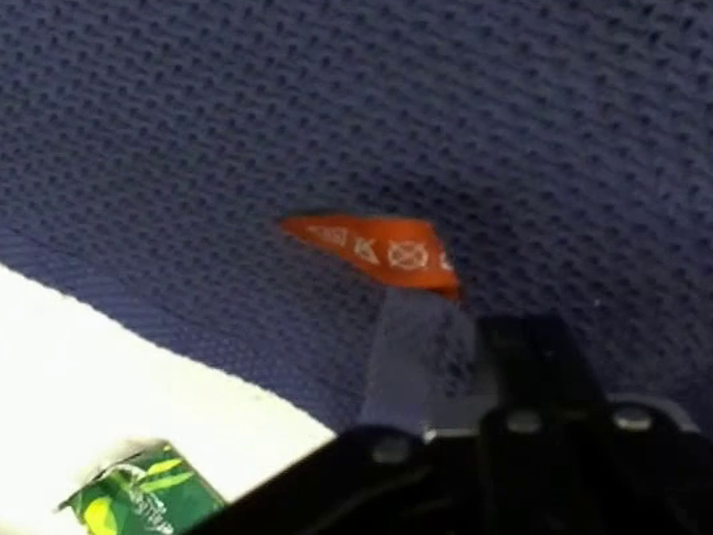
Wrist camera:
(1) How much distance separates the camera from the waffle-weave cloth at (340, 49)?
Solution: 0.198 metres
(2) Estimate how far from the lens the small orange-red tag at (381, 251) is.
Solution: 0.211 metres
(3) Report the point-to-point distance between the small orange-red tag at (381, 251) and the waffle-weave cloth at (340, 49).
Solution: 0.044 metres
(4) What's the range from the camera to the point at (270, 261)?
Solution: 0.239 metres
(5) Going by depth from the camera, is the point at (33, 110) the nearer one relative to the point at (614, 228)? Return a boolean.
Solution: false
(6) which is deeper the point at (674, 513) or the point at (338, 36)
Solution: the point at (338, 36)
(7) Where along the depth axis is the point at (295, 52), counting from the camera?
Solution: 0.202 metres
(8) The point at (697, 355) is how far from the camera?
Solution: 0.206 metres
